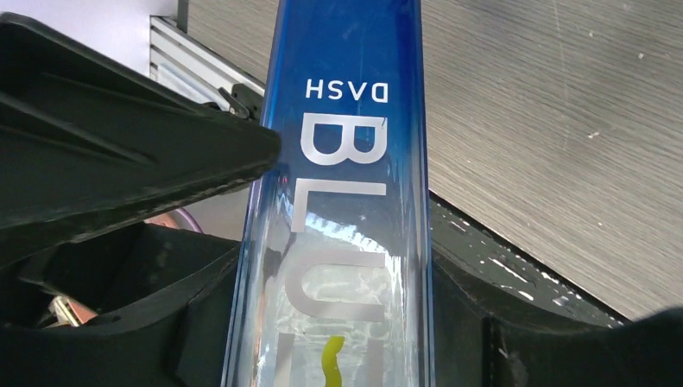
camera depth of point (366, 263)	0.11 meters
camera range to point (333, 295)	0.11 meters
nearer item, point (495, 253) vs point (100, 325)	point (100, 325)
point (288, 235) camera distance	0.12 meters
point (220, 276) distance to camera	0.10 meters
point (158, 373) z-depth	0.07 meters
